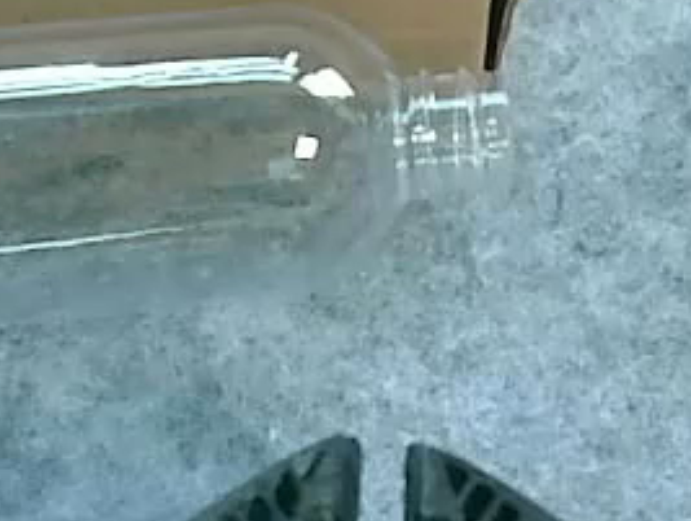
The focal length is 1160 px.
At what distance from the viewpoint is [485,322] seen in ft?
0.571

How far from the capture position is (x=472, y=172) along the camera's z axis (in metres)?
0.165

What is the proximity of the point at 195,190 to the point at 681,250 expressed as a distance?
0.074 m

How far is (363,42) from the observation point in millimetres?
166

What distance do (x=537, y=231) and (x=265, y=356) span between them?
46 mm

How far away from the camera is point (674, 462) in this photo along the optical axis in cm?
16.3

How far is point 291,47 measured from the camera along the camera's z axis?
16.1 cm

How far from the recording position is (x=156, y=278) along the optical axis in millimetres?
179

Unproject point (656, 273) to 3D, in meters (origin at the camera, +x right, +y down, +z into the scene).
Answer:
(0.048, 0.002, 0.176)

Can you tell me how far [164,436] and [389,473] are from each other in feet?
0.106

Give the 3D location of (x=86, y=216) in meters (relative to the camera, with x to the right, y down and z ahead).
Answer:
(-0.036, -0.006, 0.170)

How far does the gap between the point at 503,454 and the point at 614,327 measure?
0.026 m

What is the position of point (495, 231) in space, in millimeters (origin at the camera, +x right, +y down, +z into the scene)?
(23, -4, 180)

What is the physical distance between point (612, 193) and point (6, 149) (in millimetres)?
90

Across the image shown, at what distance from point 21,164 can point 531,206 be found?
75 millimetres

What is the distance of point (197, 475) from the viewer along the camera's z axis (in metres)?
0.167

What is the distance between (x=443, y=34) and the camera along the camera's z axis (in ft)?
0.566

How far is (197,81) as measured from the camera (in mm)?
159
